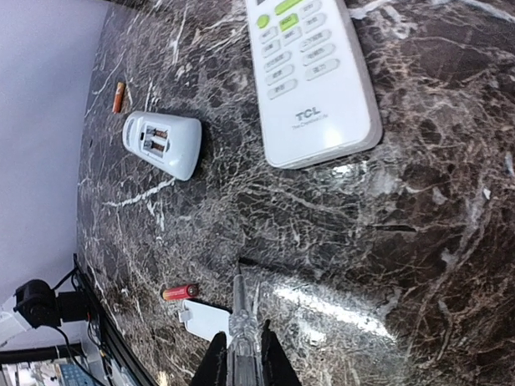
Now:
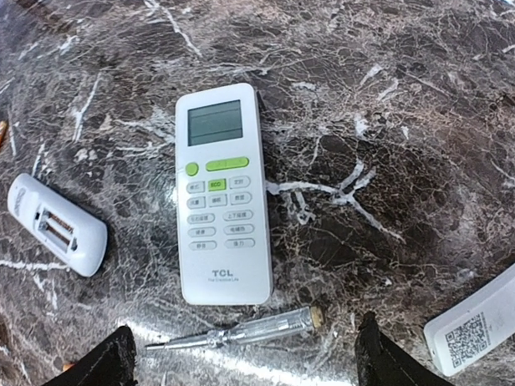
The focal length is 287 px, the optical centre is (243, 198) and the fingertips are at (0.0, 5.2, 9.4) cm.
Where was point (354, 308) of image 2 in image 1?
[509, 143]
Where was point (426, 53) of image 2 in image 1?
out of view
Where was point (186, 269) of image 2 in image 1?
[268, 124]
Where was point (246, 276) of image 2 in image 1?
[336, 108]
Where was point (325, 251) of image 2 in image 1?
[443, 63]
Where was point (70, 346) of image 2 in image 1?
[173, 268]
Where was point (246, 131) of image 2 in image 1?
out of view
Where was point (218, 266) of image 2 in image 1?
[302, 107]
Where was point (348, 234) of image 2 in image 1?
[467, 34]
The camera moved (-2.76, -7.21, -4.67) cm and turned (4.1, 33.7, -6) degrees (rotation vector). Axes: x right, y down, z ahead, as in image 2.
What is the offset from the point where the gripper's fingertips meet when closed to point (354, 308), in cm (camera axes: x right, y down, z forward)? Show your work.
In image 1: (509, 143)
Lens distortion: too large to triangulate
Depth ≈ 15.6 cm
Right of the camera ≈ 6.7 cm
Down from the camera ≈ 6.7 cm
Offset = (right, down, depth) − fingertips = (6.7, 6.7, 15.6) − (0.0, 5.2, 9.4) = (6.7, 1.5, 6.2) cm
Between the fingers? no
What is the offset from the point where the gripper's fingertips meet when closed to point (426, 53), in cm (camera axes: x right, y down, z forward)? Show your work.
In image 1: out of view, so can't triangulate
Depth ≈ 16.4 cm
Right of the camera ≈ 13.6 cm
Down from the camera ≈ -10.7 cm
Offset = (right, down, depth) − fingertips = (13.6, -10.7, 16.4) − (0.0, 5.2, 9.4) = (13.6, -15.9, 7.0) cm
Between the fingers? no
